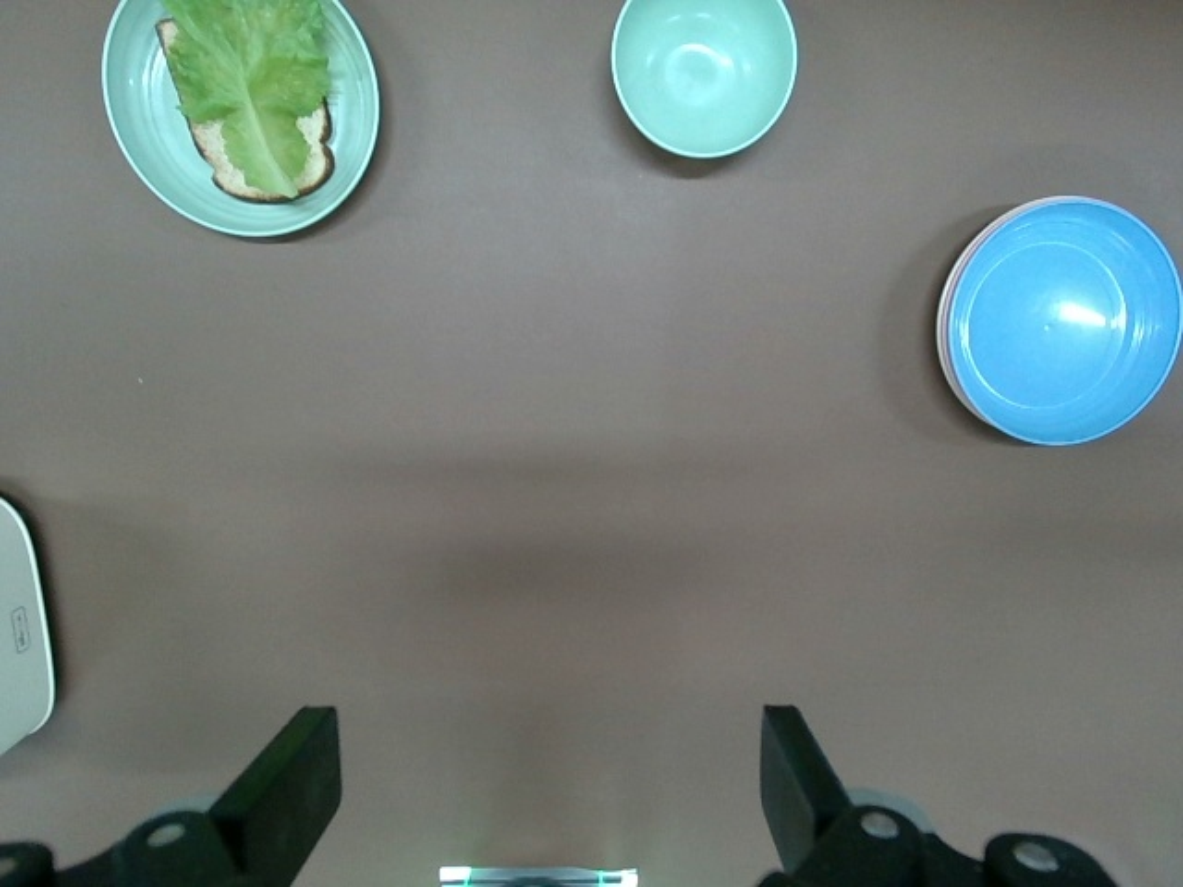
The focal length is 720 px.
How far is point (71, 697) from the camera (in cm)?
64.2
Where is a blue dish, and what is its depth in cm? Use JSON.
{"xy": [1067, 320], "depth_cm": 60.8}
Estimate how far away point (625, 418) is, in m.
0.61
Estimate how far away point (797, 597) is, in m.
0.66
